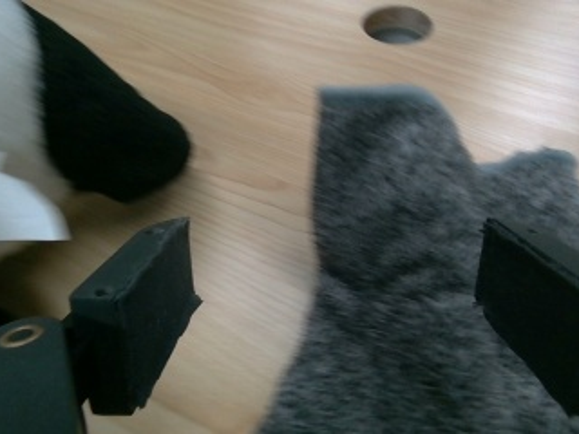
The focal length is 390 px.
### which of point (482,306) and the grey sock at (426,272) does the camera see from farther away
the grey sock at (426,272)

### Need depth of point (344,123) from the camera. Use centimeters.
12.8 cm

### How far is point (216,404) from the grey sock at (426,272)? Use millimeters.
92 mm

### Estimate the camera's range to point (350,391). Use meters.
0.130 m

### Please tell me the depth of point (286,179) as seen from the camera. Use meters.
0.205 m

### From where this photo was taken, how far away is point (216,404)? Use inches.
5.8 in

